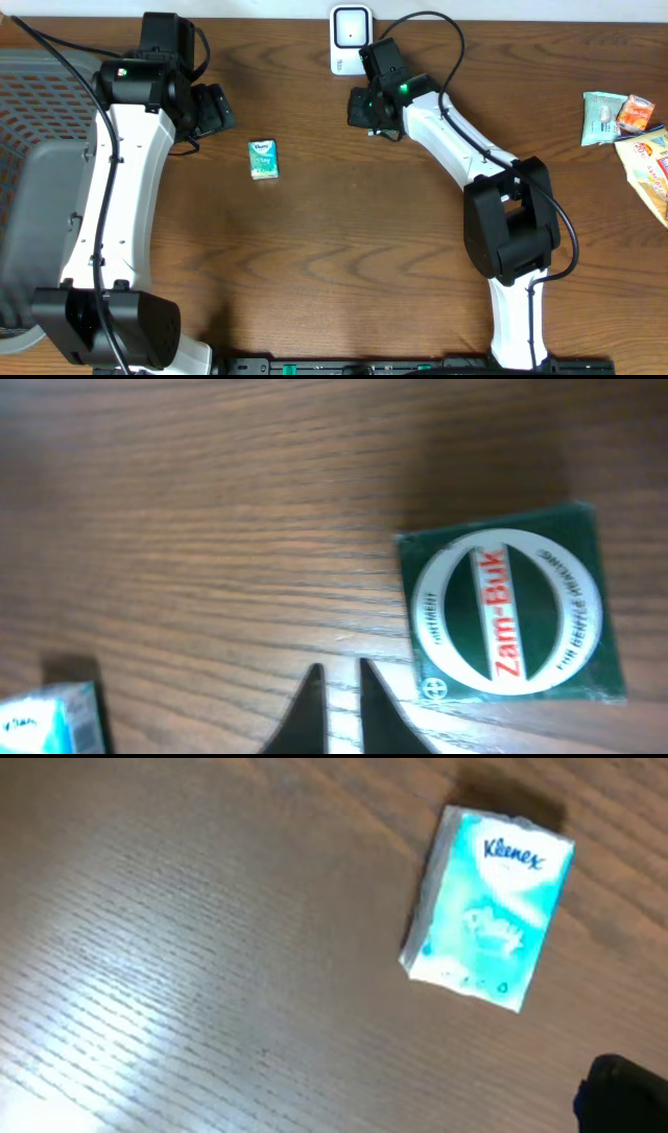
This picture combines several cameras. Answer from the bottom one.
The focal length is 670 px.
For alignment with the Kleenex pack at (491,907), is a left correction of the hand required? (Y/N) N
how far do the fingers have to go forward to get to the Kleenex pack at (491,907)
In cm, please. 16.7 centimeters
